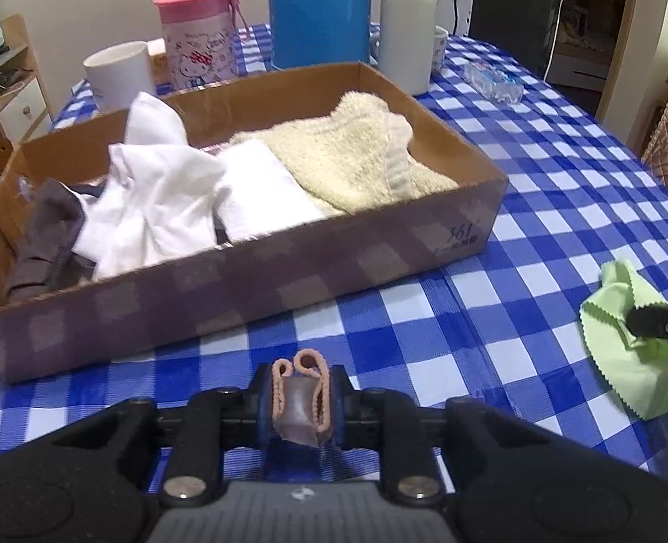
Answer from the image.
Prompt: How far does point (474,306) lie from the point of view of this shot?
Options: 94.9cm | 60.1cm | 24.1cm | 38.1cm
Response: 24.1cm

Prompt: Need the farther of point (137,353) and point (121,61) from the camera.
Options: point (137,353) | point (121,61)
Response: point (121,61)

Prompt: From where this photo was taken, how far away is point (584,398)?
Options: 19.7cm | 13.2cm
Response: 19.7cm

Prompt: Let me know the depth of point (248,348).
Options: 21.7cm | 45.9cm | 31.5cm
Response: 21.7cm

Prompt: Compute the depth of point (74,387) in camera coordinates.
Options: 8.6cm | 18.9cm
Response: 18.9cm

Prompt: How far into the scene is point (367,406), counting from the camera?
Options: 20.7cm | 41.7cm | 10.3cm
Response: 10.3cm

